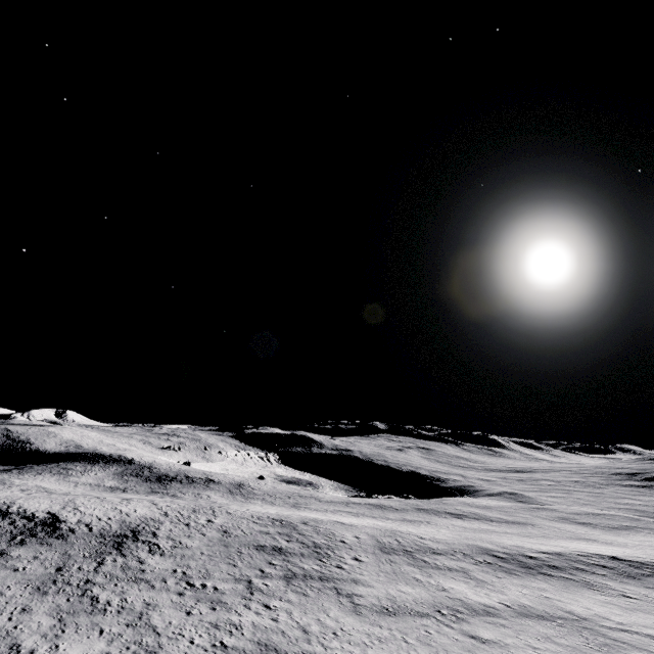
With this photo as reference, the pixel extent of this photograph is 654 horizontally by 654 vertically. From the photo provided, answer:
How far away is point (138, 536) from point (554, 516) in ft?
289

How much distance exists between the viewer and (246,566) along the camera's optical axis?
2867 cm

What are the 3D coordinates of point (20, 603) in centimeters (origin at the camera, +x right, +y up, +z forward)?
(-1916, -1730, 2047)

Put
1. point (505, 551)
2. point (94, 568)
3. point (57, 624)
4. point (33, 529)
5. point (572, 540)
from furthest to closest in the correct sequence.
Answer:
point (572, 540), point (505, 551), point (33, 529), point (94, 568), point (57, 624)

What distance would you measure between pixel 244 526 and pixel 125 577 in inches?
658

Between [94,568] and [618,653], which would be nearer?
[618,653]

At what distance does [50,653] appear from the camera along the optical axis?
1597 centimetres

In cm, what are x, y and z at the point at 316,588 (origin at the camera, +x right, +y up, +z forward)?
(-83, -2010, 2517)

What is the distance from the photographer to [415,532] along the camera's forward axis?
45.5 m

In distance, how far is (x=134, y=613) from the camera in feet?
65.9

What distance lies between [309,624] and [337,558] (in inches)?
542

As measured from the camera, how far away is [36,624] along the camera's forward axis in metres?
18.4

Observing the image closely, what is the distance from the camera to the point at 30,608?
20.0 metres

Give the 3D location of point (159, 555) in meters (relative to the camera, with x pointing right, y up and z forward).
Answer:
(-15.22, -20.81, 29.80)

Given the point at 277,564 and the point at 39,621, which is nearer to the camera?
the point at 39,621

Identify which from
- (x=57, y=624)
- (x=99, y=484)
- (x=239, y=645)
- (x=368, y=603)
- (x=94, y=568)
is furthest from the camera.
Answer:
(x=99, y=484)

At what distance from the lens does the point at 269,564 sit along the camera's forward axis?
96.9 ft

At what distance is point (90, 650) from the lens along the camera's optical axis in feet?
53.6

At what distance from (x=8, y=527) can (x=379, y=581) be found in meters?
36.7

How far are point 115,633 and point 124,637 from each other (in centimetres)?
74

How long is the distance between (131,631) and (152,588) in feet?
19.3

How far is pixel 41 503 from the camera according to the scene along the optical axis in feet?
133

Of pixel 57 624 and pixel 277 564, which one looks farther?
pixel 277 564
